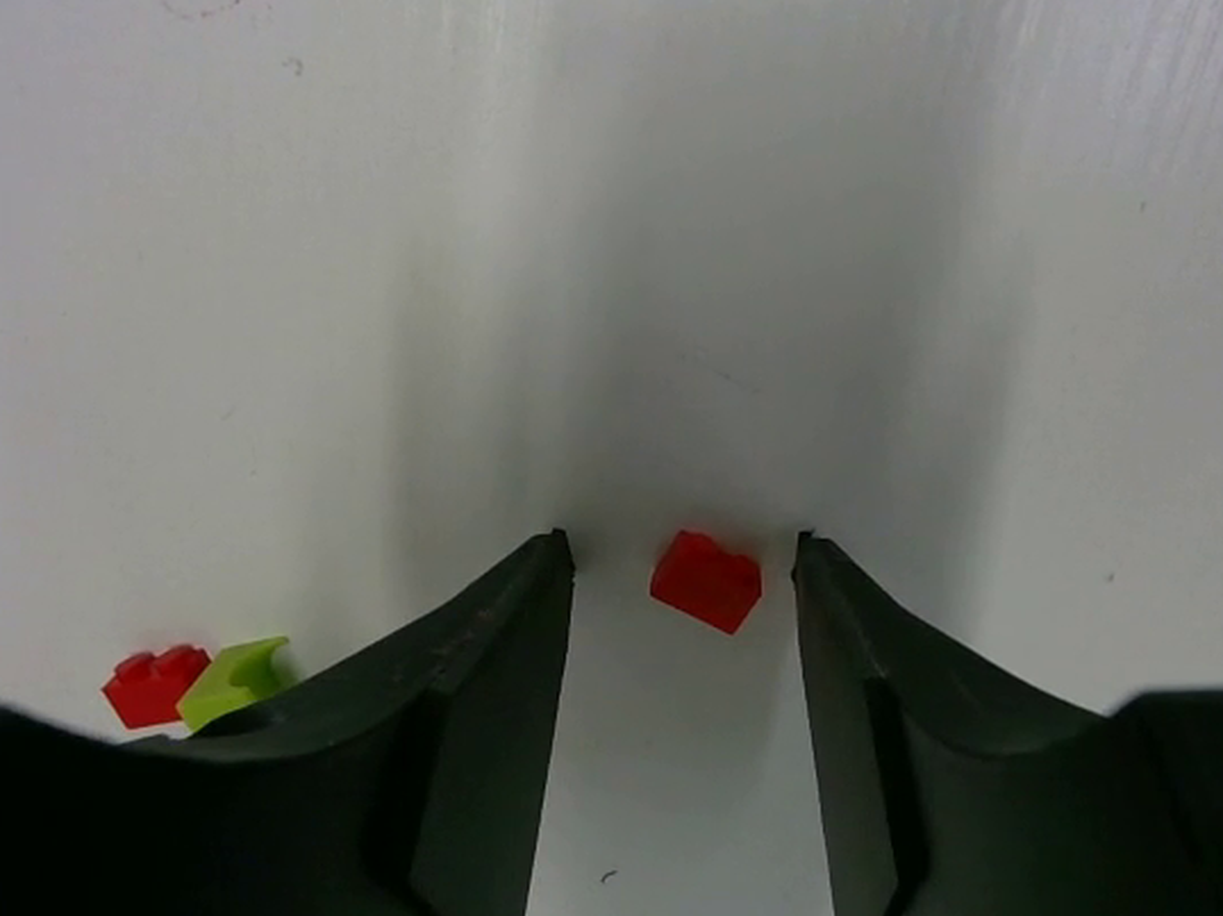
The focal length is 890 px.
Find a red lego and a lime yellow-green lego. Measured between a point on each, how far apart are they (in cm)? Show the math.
Red lego: at (714, 583), depth ~ 14.7 cm
Lime yellow-green lego: at (244, 673), depth ~ 15.2 cm
Gap in the image plane ~ 8.3 cm
Depth gap = 15.2 - 14.7 = 0.5 cm
Total distance = sqrt(gap in the image plane**2 + depth gap**2) = sqrt(8.3**2 + 0.5**2) = 8.3 cm
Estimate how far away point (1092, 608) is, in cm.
15.3
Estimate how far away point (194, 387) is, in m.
0.139
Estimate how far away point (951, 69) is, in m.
0.118
